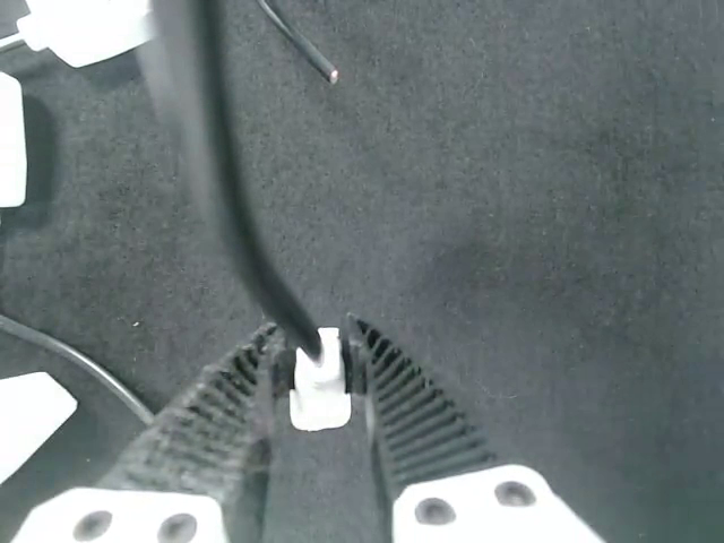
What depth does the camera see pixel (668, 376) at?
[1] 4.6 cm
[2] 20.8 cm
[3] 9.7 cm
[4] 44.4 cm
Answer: 2
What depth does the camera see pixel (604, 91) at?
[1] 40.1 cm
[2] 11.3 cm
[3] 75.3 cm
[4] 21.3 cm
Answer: 4
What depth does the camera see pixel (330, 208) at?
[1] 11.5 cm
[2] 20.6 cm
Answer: 2
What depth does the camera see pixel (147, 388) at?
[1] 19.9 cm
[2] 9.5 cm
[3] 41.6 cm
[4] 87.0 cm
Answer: 1
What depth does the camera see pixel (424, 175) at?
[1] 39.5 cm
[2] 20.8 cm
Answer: 2
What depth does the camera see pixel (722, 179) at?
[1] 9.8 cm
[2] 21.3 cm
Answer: 2
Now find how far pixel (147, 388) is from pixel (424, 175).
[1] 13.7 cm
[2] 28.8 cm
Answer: 1
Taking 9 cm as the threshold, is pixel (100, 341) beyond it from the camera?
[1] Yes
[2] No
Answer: 1
